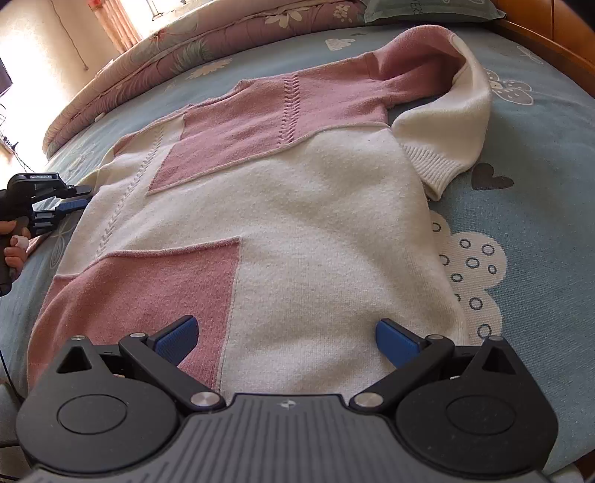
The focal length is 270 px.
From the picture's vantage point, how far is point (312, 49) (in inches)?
19.98

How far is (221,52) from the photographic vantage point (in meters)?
0.731

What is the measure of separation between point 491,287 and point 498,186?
9.5 cm

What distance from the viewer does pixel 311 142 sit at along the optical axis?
243 millimetres

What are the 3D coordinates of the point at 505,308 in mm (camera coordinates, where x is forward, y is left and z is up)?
(131, -135, -33)

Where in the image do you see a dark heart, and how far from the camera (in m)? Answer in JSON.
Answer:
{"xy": [490, 178], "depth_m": 0.181}

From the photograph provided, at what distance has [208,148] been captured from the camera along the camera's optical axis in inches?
12.48

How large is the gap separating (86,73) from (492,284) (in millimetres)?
3024

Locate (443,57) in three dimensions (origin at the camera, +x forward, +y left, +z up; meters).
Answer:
(0.230, -0.187, 0.239)

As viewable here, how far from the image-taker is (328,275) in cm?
17.3

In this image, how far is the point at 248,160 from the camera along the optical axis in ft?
0.876

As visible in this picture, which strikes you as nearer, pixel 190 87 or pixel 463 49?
pixel 463 49

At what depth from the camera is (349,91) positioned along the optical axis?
30.0 centimetres

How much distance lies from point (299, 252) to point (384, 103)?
209 millimetres

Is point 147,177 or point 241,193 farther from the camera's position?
point 147,177

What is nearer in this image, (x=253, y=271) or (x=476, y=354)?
(x=476, y=354)

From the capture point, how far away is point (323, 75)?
34.1 centimetres

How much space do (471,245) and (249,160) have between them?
8.49 inches
